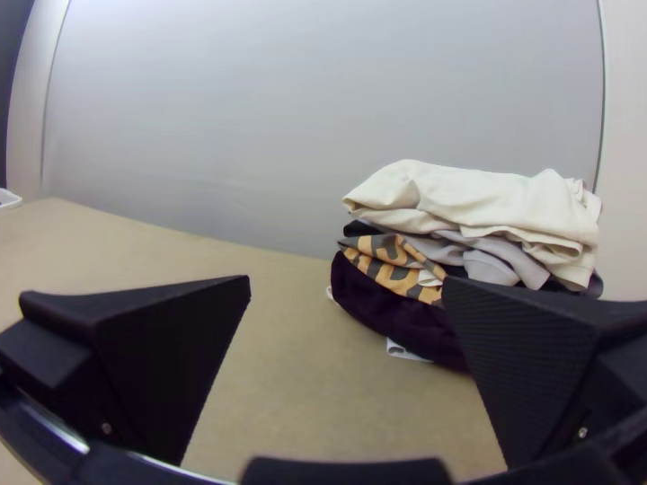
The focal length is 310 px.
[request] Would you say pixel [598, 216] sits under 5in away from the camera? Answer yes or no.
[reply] no
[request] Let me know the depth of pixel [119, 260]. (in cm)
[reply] Maybe 43.9cm.
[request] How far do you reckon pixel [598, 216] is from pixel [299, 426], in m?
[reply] The distance is about 0.373m.
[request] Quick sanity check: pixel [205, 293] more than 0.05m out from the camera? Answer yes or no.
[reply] yes
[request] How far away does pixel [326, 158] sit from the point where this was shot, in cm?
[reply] Estimated at 65.5cm.
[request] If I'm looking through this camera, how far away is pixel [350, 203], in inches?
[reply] 14.5in, roughly.
